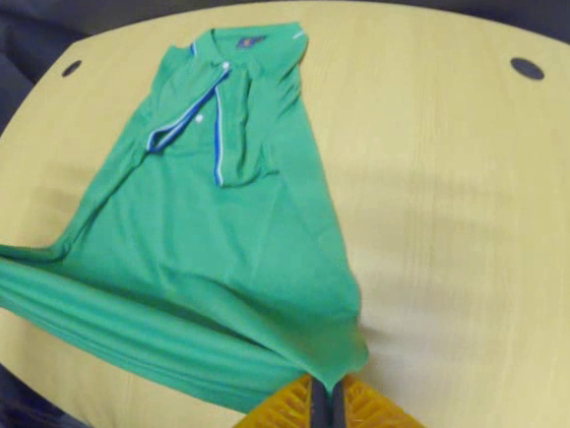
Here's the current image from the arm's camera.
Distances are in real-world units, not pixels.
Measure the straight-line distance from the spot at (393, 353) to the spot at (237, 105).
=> 0.31 metres
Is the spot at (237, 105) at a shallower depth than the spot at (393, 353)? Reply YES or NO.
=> NO
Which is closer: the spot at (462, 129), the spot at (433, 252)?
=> the spot at (433, 252)
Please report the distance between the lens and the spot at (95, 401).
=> 0.24 metres
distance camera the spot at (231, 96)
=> 0.35 metres
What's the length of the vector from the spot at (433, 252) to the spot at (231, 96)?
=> 0.28 metres
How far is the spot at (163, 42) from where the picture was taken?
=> 0.50 metres
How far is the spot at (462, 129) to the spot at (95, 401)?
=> 0.49 metres
